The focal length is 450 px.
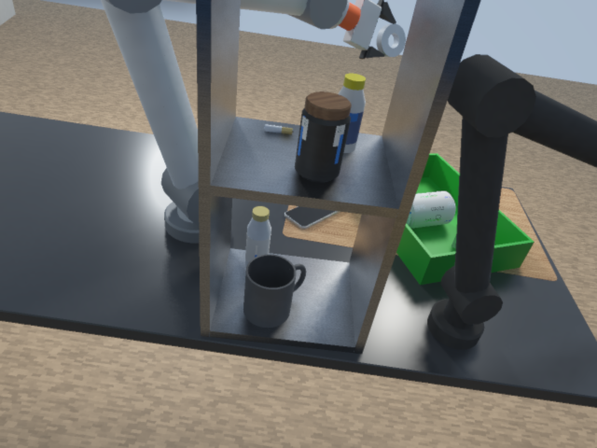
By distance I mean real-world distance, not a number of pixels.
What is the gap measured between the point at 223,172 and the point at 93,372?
52.23 inches

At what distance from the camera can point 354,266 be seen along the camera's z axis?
2.838ft

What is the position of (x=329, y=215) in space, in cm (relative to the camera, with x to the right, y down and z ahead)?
(7.3, -2.1, 106.3)

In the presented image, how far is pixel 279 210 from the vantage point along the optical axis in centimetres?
106.7

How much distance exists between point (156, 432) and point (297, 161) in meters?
1.237

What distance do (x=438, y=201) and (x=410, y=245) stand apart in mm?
165

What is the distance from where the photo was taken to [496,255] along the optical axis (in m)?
0.946

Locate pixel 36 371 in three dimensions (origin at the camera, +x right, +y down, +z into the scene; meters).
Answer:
(-0.917, 0.515, 1.589)

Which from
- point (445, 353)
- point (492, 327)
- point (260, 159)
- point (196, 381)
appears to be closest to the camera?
point (260, 159)

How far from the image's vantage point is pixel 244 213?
104.2 cm

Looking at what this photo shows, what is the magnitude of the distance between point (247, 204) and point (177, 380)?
34.68 inches

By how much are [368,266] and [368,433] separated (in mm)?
1062

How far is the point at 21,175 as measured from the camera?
41.48 inches

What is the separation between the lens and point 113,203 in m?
1.010

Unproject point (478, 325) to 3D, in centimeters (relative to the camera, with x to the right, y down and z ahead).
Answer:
(32.1, 18.0, 80.7)

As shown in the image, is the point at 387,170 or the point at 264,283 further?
the point at 264,283

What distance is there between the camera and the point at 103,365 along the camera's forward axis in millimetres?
1638

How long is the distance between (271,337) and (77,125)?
0.900m

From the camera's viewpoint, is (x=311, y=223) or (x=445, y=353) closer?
(x=445, y=353)

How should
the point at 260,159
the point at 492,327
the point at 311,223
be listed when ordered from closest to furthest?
the point at 260,159, the point at 492,327, the point at 311,223

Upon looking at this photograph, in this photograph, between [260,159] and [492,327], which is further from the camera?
[492,327]

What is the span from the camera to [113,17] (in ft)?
2.110

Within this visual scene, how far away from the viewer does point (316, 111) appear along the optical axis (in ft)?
1.813
